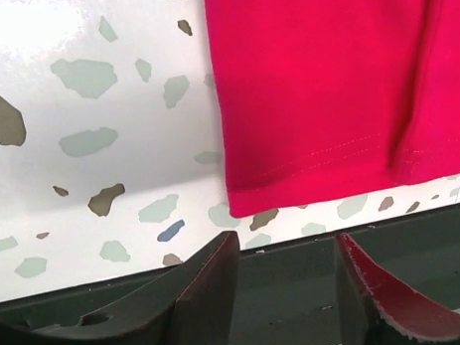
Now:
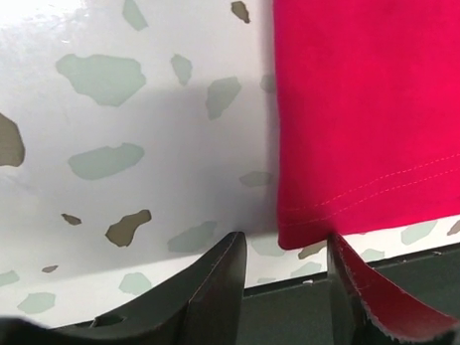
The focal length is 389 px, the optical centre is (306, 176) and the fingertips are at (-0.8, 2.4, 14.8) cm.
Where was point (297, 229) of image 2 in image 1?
[245, 201]
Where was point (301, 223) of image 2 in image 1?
[248, 196]
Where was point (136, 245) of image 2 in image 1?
[113, 215]
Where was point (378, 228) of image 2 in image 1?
[313, 201]
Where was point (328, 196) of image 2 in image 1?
[266, 171]
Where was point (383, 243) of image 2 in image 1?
[323, 217]
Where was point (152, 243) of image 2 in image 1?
[126, 213]
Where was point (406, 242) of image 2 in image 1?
[343, 216]
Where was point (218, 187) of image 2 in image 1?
[176, 165]
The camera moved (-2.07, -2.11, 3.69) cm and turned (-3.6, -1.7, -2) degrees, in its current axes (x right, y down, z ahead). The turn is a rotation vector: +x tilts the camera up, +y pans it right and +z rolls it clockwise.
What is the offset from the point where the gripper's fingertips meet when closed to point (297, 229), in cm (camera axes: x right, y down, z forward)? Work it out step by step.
Same point in image 1: (245, 201)
Lens distortion: small
Without the rotation = (245, 201) rotated by (3.6, 1.7, 2) degrees = (256, 175)
Shift in y = 175 - 229 = -54 px
Pixels from centre = 175 - 176 = -1 px
Depth = (focal length * move down - pixels from centre * move ahead) / shift = (389 * (-2.11) - (-1) * 3.69) / (-54) = (-820.79 - (-3.69)) / (-54) = -817.1 / (-54) = 15.1 cm
Right of the camera = (x - centre x) * depth / focal length = (297 - 306) * 15.1 / 389 = -0.3 cm
Down from the camera = (y - centre y) * depth / focal length = (229 - 176) * 15.1 / 389 = 2.1 cm
From the fingertips = (right, down, depth) - fingertips = (-0.3, 2.1, 15.1) - (-0.8, 2.4, 14.8) = (0.5, -0.3, 0.3) cm
If I closed now, would that point be between the fingertips? yes
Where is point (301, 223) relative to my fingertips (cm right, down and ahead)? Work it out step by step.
Same point in image 1: (248, 196)
Lens distortion: small
Without the rotation = (248, 196) rotated by (3.6, 1.7, 2) degrees = (260, 170)
Shift in y = 170 - 223 = -53 px
Pixels from centre = 170 - 176 = -6 px
Depth = (focal length * move down - pixels from centre * move ahead) / shift = (389 * (-2.11) - (-6) * 3.69) / (-53) = (-820.79 - (-22.14)) / (-53) = -798.65 / (-53) = 15.1 cm
Right of the camera = (x - centre x) * depth / focal length = (301 - 306) * 15.1 / 389 = -0.2 cm
Down from the camera = (y - centre y) * depth / focal length = (223 - 176) * 15.1 / 389 = 1.8 cm
From the fingertips = (right, down, depth) - fingertips = (-0.2, 1.8, 15.1) - (-0.8, 2.4, 14.8) = (0.6, -0.6, 0.3) cm
If I closed now, would that point be between the fingertips? maybe
